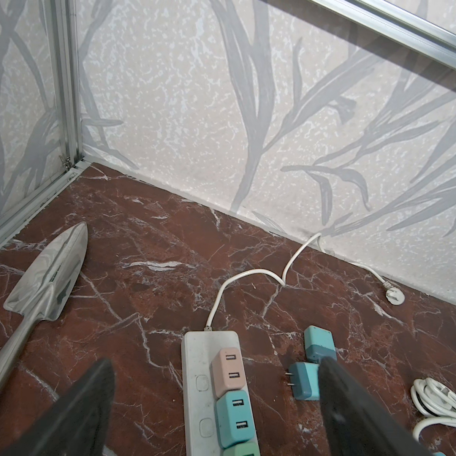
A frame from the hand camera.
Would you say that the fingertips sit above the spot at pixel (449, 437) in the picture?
yes

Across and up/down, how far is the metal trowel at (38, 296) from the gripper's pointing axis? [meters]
0.234 left, 0.143 down

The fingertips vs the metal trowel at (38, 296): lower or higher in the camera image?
lower

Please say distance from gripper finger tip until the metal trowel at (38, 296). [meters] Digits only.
0.340

